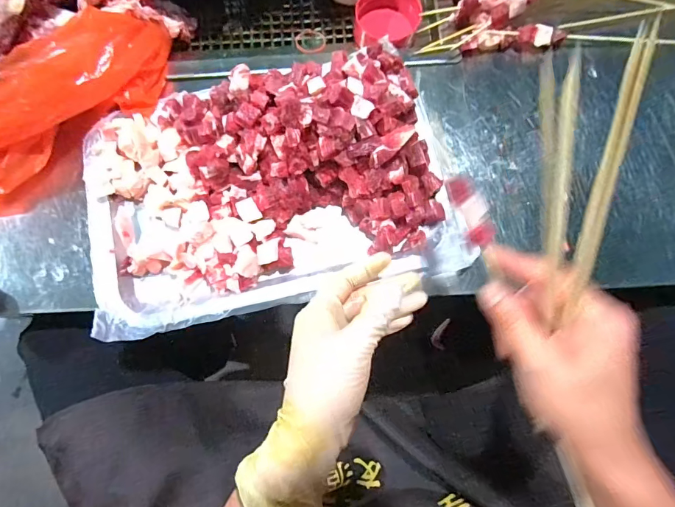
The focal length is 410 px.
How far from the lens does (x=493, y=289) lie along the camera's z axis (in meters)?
0.280

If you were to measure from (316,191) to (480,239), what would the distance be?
0.150 meters

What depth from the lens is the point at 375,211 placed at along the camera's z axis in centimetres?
34.6

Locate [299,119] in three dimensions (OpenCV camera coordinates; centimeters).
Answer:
(-3.1, -10.6, 32.2)

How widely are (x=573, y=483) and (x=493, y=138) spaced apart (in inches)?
11.20

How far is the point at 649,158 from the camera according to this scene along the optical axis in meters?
0.406

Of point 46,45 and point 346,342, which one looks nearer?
point 346,342

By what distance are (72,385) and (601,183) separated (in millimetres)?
527

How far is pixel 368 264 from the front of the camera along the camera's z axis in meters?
0.306

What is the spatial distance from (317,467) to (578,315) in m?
0.178

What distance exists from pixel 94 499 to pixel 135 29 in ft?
1.372

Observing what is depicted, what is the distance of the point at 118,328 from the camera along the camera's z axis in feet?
1.060

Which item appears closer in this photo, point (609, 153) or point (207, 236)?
point (207, 236)

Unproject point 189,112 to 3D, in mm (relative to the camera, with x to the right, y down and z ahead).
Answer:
(-127, -120, 342)

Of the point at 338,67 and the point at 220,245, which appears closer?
the point at 220,245

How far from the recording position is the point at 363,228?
36.8cm

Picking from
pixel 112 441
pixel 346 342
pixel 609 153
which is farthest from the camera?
pixel 609 153

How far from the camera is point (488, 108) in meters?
0.412

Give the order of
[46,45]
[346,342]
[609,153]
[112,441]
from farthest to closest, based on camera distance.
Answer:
[609,153], [112,441], [46,45], [346,342]

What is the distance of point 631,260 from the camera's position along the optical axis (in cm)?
38.5

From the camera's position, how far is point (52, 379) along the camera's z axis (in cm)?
37.0

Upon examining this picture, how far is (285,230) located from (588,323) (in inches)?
9.07

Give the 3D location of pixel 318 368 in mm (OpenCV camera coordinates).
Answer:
(-13, 72, 259)
